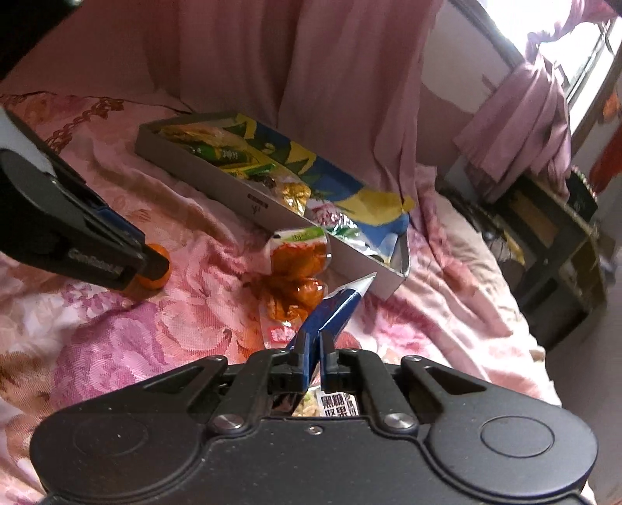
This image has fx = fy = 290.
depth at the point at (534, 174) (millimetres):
651
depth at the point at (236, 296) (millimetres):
229
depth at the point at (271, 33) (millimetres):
418
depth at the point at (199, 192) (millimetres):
291
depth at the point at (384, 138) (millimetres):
549
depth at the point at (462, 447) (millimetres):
44
